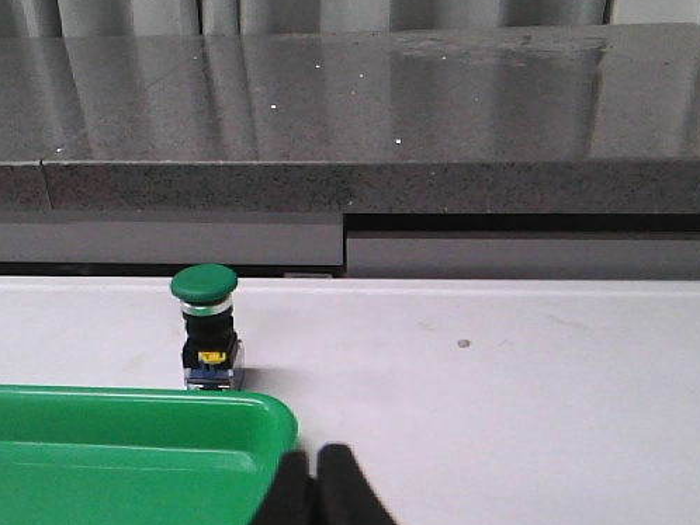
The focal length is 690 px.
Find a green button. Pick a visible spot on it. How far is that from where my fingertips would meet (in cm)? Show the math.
Where the fingertips would meet: at (326, 501), depth ≈ 11.7 cm
Green button: at (203, 285), depth ≈ 38.6 cm
Ahead = object depth - fingertip depth = 38.6 - 11.7 = 26.9 cm
Right of the fingertips ≈ -6.2 cm
Down from the fingertips ≈ -4.7 cm
Distance = sqrt(ahead^2 + right^2 + down^2) = sqrt(26.9^2 + (-6.2)^2 + (-4.7)^2) = 28.0 cm
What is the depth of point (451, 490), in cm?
35.0
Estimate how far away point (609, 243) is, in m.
0.53
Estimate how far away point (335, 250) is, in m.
0.55
